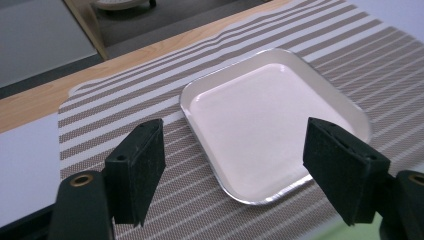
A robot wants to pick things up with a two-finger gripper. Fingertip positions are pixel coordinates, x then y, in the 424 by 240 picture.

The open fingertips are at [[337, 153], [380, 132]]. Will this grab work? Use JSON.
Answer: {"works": false, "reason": "off_balance"}

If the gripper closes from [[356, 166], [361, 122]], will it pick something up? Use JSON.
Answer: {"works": false, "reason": "finger_hits_object"}

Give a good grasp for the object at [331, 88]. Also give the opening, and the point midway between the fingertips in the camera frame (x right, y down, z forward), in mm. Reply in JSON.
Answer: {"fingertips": [[290, 82], [325, 72]], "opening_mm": 44, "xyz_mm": [111, -49, 251]}

